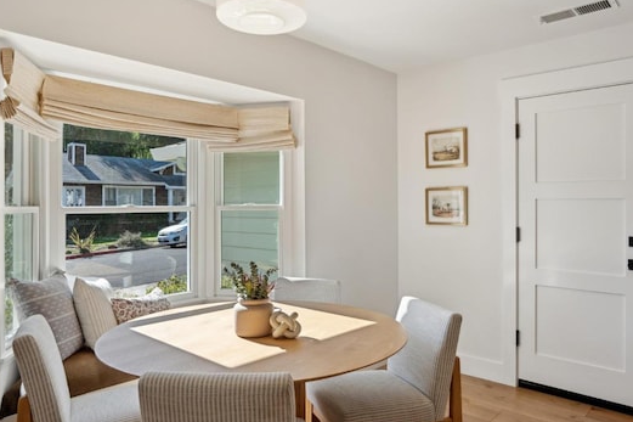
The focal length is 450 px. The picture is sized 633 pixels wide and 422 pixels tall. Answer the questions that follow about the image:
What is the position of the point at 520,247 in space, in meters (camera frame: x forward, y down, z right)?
(3.32, 0.27, 1.50)

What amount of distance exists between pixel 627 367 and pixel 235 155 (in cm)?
298

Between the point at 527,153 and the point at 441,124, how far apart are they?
2.34 feet

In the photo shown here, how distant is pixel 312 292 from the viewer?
273 centimetres

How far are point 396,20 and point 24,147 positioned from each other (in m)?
2.27

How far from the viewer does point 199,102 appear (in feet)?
9.66

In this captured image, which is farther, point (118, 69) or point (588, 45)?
point (588, 45)

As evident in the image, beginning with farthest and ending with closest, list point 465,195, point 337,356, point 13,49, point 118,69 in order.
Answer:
point 465,195 → point 118,69 → point 13,49 → point 337,356

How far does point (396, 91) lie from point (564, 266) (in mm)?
1919

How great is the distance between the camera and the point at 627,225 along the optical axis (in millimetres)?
2894

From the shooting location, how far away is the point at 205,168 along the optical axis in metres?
3.21

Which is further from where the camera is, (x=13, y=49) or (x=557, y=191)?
(x=557, y=191)

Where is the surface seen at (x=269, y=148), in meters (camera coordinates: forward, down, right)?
(3.14, -0.43, -0.33)

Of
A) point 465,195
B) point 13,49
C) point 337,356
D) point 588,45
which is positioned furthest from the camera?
point 465,195

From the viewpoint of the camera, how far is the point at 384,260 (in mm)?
3774

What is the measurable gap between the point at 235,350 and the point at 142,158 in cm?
175

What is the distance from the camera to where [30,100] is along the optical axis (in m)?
2.12

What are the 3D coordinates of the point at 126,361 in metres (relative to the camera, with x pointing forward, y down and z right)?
(1.53, 0.51, -0.64)

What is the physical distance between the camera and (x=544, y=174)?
127 inches

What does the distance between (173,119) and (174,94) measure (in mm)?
228

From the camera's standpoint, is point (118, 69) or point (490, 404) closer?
point (118, 69)

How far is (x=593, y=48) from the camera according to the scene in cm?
298

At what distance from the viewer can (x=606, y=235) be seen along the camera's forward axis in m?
2.97
